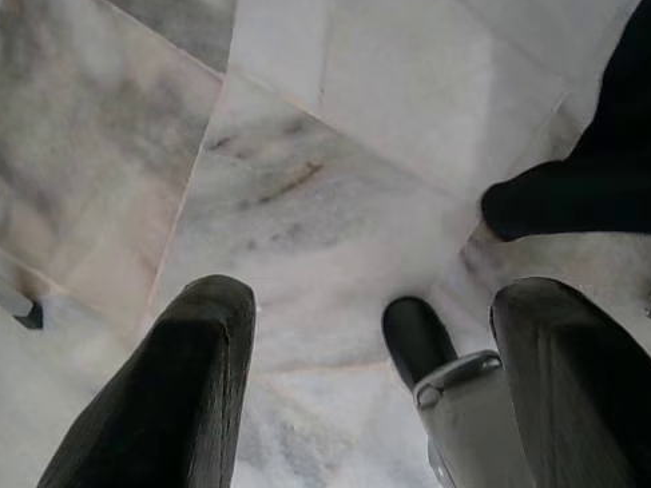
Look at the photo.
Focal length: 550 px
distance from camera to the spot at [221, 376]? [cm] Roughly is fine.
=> About 7 centimetres
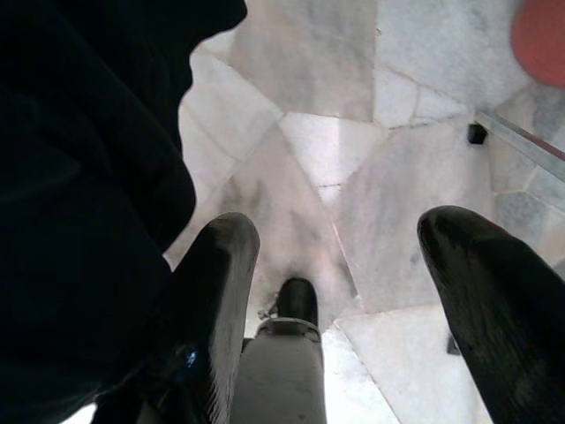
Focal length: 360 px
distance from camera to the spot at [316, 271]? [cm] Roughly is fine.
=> About 64 centimetres
